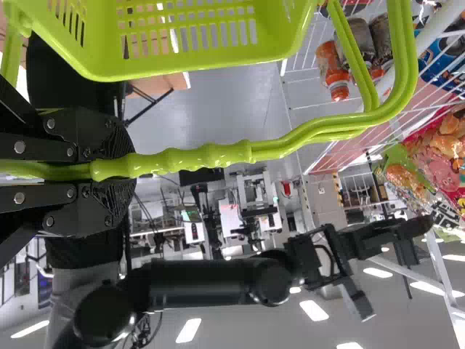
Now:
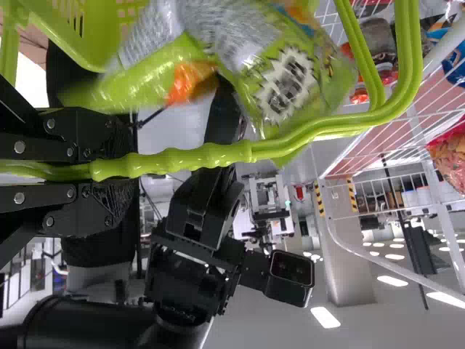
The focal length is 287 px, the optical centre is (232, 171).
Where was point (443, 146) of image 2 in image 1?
[418, 141]
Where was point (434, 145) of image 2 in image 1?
[410, 141]
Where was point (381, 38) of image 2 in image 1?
[360, 38]
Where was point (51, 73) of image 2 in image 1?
[34, 73]
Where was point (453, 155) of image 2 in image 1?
[427, 150]
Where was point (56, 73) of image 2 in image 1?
[39, 72]
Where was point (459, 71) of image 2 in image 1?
[432, 70]
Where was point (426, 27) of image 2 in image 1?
hidden
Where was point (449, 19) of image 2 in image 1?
[422, 21]
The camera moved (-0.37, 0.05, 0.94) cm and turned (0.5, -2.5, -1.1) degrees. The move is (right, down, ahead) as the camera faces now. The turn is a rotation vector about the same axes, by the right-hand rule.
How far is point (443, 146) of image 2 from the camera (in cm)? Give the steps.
Same point in image 1: (418, 141)
Lens distortion: small
Without the rotation = (418, 141) rotated by (-0.5, 2.5, 1.1) degrees = (437, 146)
Shift in x = 437 - 443 = -6 px, too small to triangulate
Depth ≈ 45.0 cm
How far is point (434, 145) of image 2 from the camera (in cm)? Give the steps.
Same point in image 1: (410, 141)
Lens distortion: small
Without the rotation = (410, 141) rotated by (-0.5, 2.5, 1.1) degrees = (428, 146)
Shift in x = 428 - 434 = -6 px, too small to triangulate
Depth ≈ 48.0 cm
